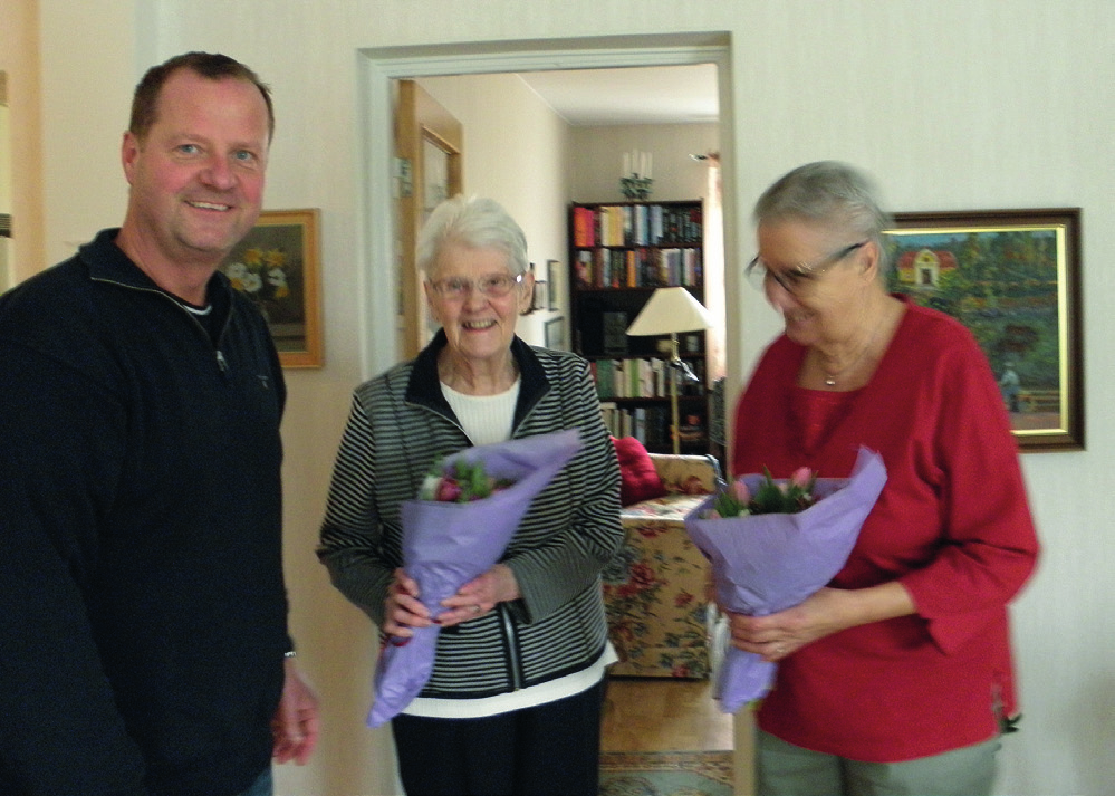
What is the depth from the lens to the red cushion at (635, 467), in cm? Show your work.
Opposite edges: (630, 436), (640, 502)
True span across the view ≈ 34.4 cm
Span in the image = √((640 - 630)² + (502 - 436)²) = 67 px
Focal length ≈ 1030 px
Depth = focal length × true span / span in the image = 1030 × 34.4 / 67 = 528.8 cm
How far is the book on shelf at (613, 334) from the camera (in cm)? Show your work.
Opposite edges: (615, 311), (615, 353)
True span across the view ≈ 33.7 cm
Span in the image = 353 - 311 = 42 px
Depth = focal length × true span / span in the image = 1030 × 33.7 / 42 = 826.5 cm
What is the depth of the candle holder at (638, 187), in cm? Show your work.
Opposite edges: (619, 181), (653, 181)
True span across the view ≈ 27.5 cm
Span in the image = 653 - 619 = 34 px
Depth = focal length × true span / span in the image = 1030 × 27.5 / 34 = 833.1 cm
